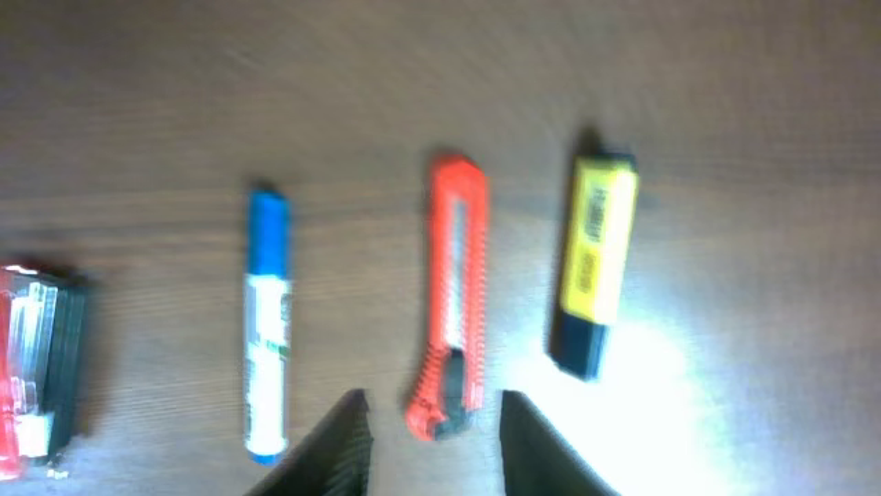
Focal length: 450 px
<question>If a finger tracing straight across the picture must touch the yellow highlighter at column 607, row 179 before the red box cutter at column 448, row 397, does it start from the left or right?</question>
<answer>Right</answer>
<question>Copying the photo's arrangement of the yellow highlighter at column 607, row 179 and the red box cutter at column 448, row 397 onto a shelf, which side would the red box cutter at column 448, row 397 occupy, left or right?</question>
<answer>Left</answer>
